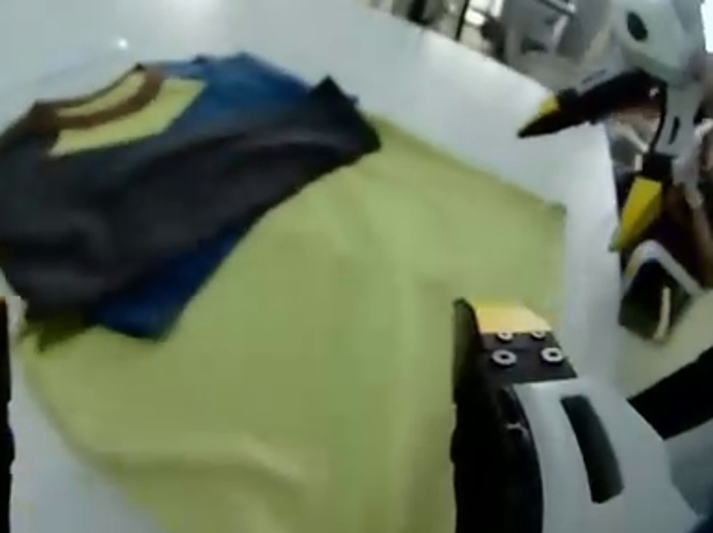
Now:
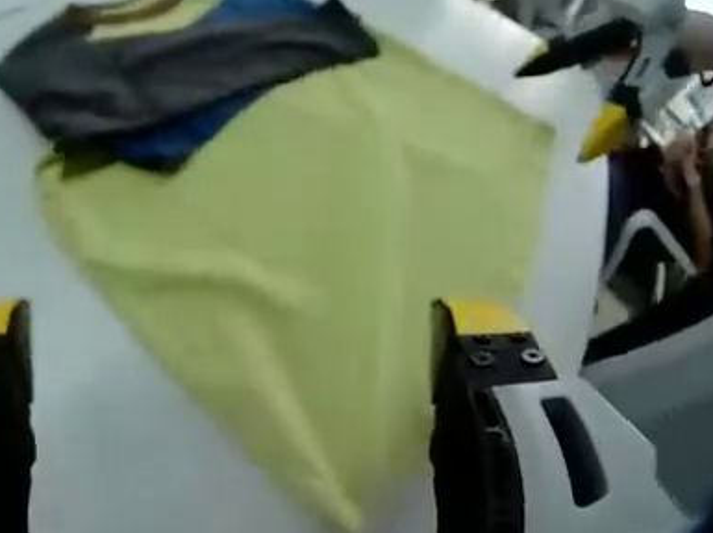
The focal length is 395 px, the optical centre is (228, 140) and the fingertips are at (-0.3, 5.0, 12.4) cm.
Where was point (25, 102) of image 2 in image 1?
out of view
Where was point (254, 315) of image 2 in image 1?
[259, 496]
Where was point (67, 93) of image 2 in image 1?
[35, 237]
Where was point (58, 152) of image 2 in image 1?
[32, 321]
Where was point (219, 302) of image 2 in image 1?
[221, 487]
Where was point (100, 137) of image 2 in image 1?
[76, 302]
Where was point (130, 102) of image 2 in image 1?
[106, 246]
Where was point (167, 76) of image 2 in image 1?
[146, 206]
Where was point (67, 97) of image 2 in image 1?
[35, 243]
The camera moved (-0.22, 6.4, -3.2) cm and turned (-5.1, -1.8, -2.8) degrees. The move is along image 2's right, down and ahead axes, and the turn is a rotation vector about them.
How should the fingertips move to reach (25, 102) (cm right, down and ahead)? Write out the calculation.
In image 1: out of view, so can't triangulate
Depth ≈ 24.6 cm
Right of the camera ≈ -14.0 cm
Down from the camera ≈ -2.6 cm
Offset = (right, down, depth) - fingertips = (-14.0, -2.6, 24.6) - (-0.3, 5.0, 12.4) = (-13.7, -7.6, 12.2) cm
Is that point where the fingertips would close? no
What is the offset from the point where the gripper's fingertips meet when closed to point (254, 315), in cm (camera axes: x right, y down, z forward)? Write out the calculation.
In image 1: (259, 496)
Lens distortion: too large to triangulate
Depth ≈ 16.4 cm
Right of the camera ≈ 1.2 cm
Down from the camera ≈ 7.8 cm
Offset = (right, down, depth) - fingertips = (1.2, 7.8, 16.4) - (-0.3, 5.0, 12.4) = (1.5, 2.8, 4.0) cm
Is that point where the fingertips would close? no
